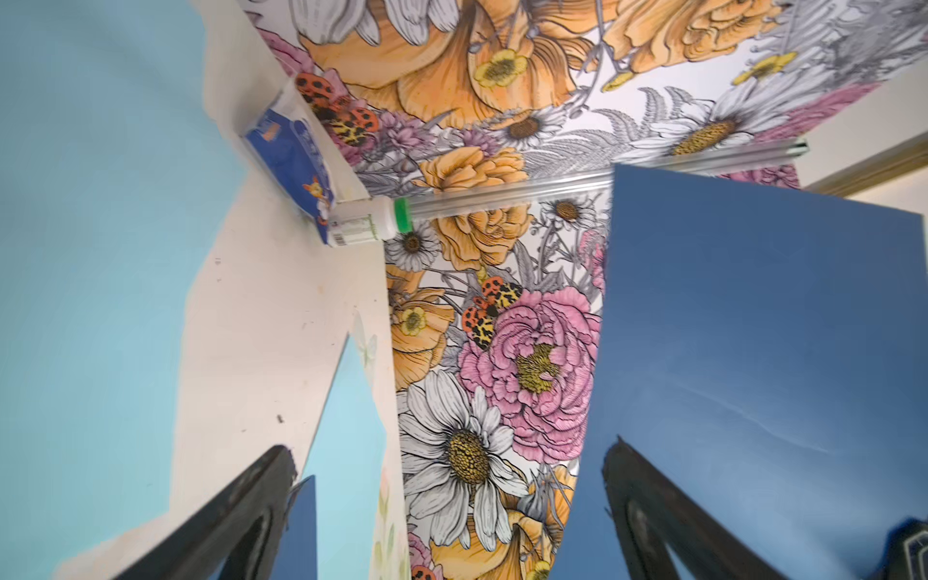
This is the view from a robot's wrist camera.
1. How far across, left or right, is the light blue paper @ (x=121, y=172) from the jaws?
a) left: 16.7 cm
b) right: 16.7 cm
a) left: 16.7 cm
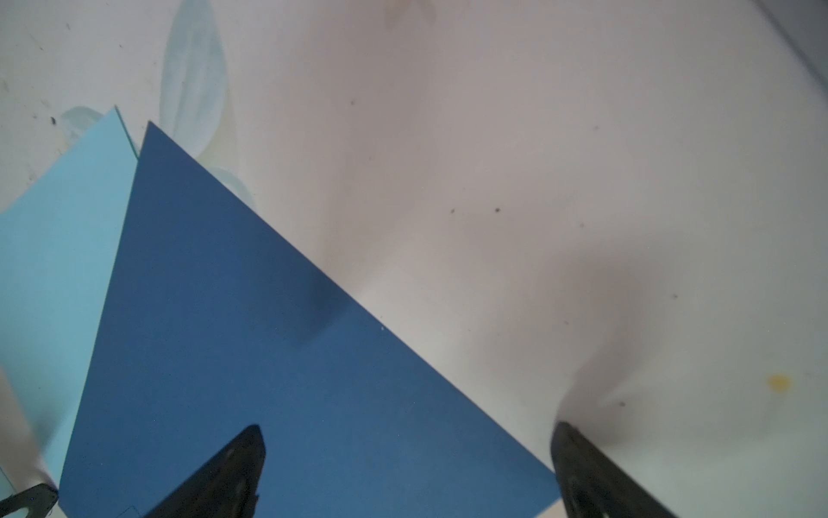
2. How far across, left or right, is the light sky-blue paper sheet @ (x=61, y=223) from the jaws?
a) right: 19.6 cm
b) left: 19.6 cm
b) left: 19.6 cm
